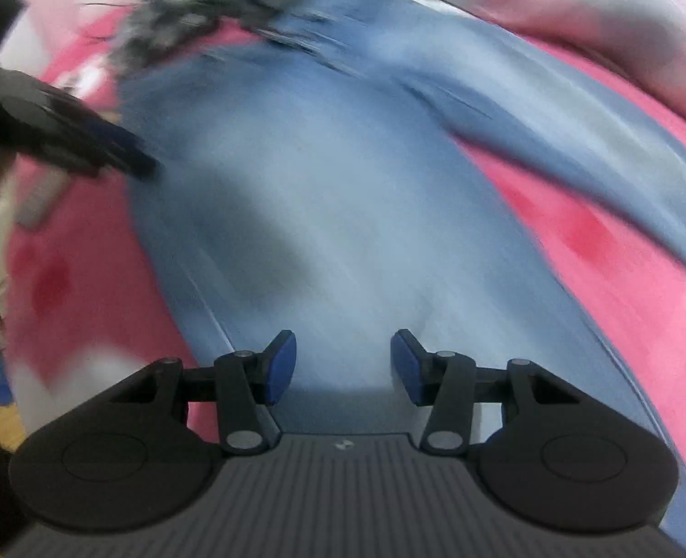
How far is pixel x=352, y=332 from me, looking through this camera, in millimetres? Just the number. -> 162
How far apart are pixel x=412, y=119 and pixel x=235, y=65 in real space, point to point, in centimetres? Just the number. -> 18
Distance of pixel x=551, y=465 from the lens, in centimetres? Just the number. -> 5
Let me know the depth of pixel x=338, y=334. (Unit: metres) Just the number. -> 0.16
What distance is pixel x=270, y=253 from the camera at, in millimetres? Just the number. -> 179
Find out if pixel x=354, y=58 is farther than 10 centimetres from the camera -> yes
